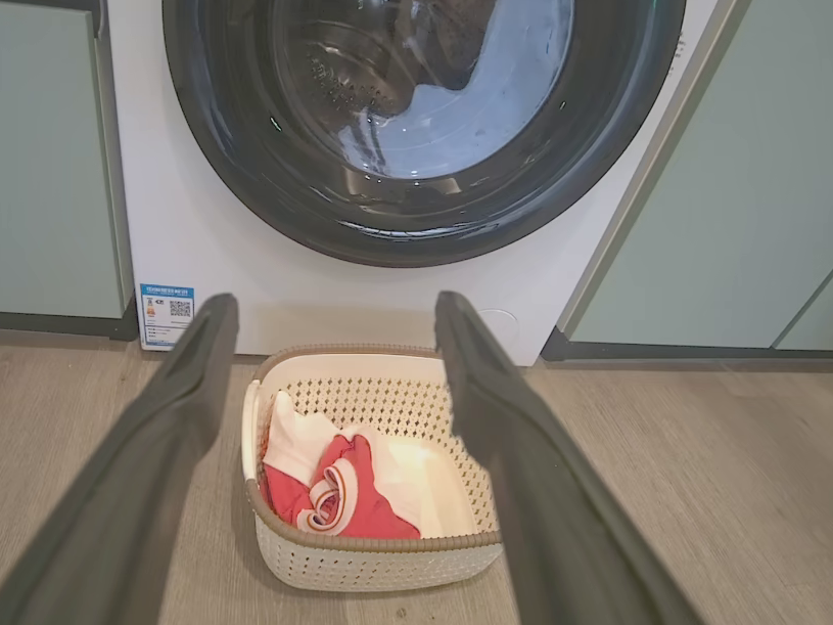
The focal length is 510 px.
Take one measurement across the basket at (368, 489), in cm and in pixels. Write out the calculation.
True size ≈ 25.1 cm
Edges: (342, 347), (387, 590)
Size in pixels = √((387 − 342)² + (590 − 347)²) = 247 px
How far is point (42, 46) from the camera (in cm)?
47.5
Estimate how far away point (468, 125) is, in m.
0.566
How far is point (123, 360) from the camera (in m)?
0.734
